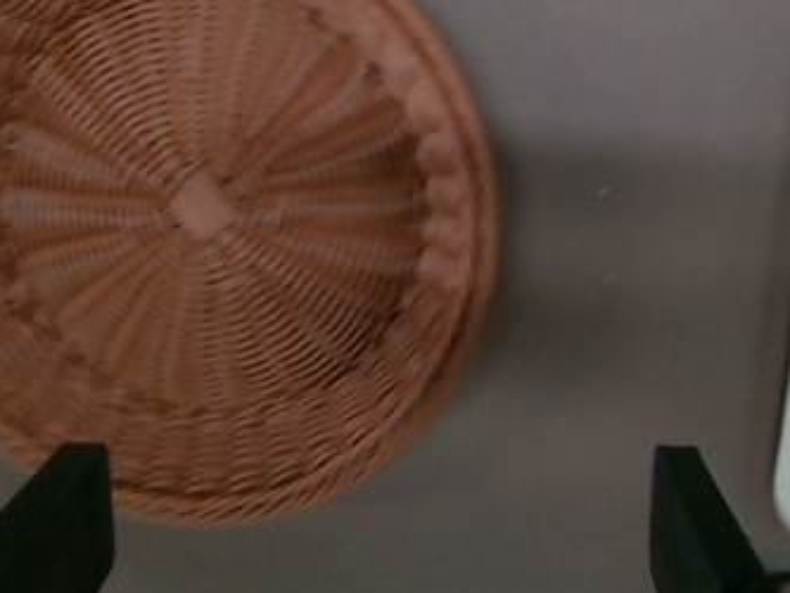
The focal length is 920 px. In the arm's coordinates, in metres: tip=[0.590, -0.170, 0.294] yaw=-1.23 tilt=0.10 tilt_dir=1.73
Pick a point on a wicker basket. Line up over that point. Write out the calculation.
Wicker basket: at (179, 164)
Going straight down, the gripper lands at: (478, 204)
Offset right in the image ≈ -0.150 m
Offset up in the image ≈ 0.011 m
Image right, in the arm's axes = (cos(yaw), sin(yaw)) = (cos(-1.23), sin(-1.23)) = (0.334, -0.942)
Image up, in the arm's axes = (-sin(yaw), cos(yaw)) = (0.942, 0.334)
Move = offset right × image right + offset up × image up = -0.150 × (0.334, -0.942) + 0.011 × (0.942, 0.334) = (-0.040, 0.145) m
Goal = tip + move = (0.590, -0.170) + (-0.040, 0.145) = (0.550, -0.025) m
Distance to move = √((-0.040)² + 0.145²) = 0.150 m
Lined up before moving (within 0.02 m)? 0.150 ≥ 0.02, so no
